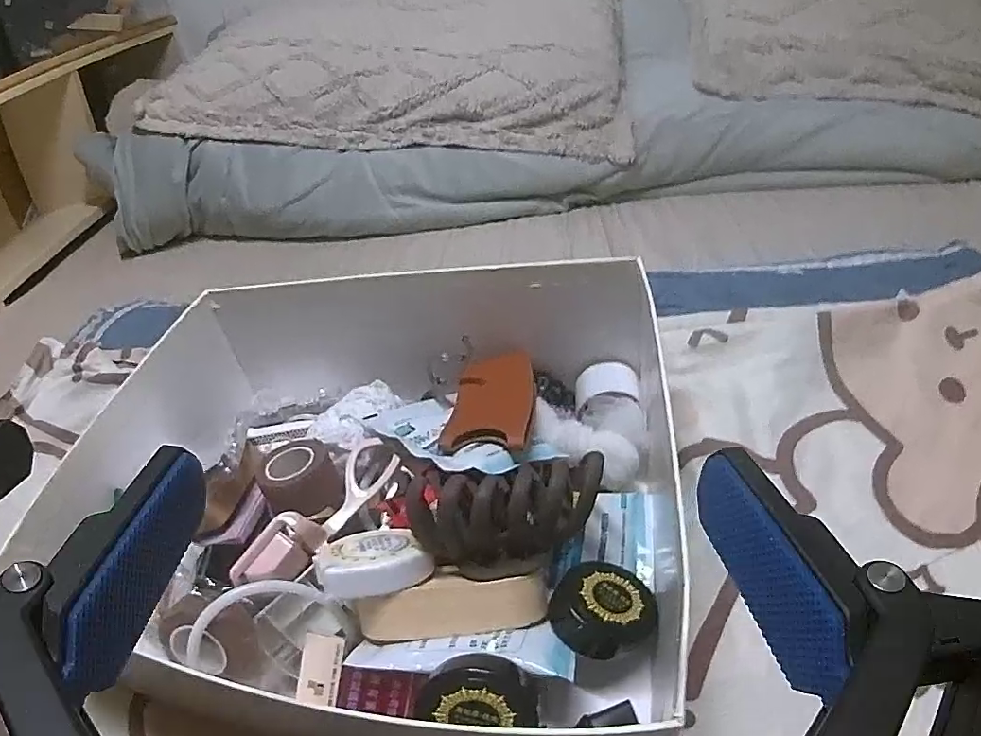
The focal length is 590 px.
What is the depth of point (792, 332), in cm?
36.4
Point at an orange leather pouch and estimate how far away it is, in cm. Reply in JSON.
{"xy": [493, 400], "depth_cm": 31.0}
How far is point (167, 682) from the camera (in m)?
0.173
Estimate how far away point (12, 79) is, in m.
0.657
